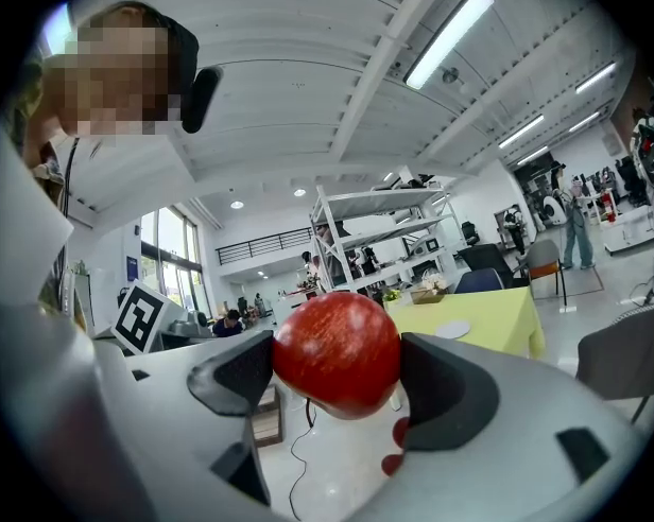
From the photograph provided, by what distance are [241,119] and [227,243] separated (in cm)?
655.2

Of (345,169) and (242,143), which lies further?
(345,169)

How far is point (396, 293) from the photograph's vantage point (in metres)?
1.477

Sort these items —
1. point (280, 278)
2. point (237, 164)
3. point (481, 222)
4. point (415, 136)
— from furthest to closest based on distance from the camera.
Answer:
point (280, 278) > point (481, 222) > point (415, 136) > point (237, 164)

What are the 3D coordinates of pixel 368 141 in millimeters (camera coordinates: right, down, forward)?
(635, -1852, 2087)

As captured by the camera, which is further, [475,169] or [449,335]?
[475,169]

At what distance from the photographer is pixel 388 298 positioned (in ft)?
4.913

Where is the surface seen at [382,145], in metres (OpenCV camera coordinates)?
(0.917, -1.927, 2.238)

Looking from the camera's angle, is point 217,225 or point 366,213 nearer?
point 366,213

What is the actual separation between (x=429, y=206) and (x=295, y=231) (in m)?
6.074

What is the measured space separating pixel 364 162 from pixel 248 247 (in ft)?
20.909

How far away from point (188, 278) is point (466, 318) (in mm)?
6692

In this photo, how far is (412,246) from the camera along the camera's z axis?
2.045 m

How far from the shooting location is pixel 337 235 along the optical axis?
1.382 metres

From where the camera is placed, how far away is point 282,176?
2019 millimetres

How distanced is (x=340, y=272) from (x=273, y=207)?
6487 mm

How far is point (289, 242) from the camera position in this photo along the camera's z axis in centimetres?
741.5

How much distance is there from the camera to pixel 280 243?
24.013 ft

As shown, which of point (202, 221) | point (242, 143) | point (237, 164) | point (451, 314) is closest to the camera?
point (451, 314)

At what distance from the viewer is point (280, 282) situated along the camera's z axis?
28.466 ft

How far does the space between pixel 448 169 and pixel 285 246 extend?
677.0cm

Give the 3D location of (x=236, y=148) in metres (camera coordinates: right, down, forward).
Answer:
(-1.123, -1.367, 1.574)

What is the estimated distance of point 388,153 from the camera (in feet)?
8.049
